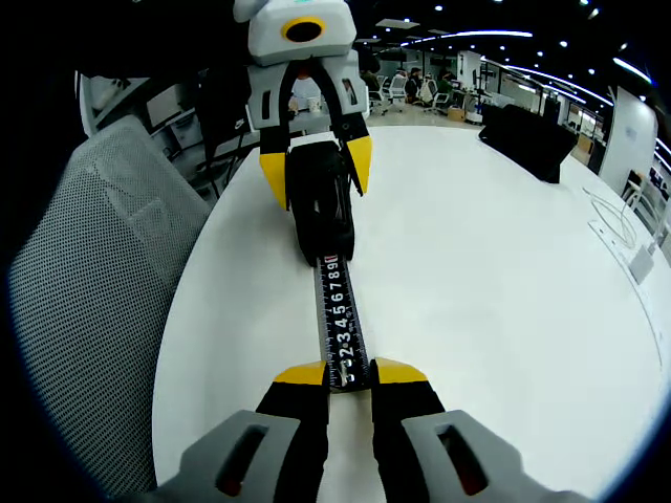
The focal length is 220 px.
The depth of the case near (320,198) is 15.0cm.
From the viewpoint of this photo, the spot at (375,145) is 38.3cm away.
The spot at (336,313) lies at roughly 14.1cm from the camera.
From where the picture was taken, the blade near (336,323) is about 13.6cm away.
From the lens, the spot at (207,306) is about 16.3cm away.
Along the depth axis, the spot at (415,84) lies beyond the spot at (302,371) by 338.7cm.
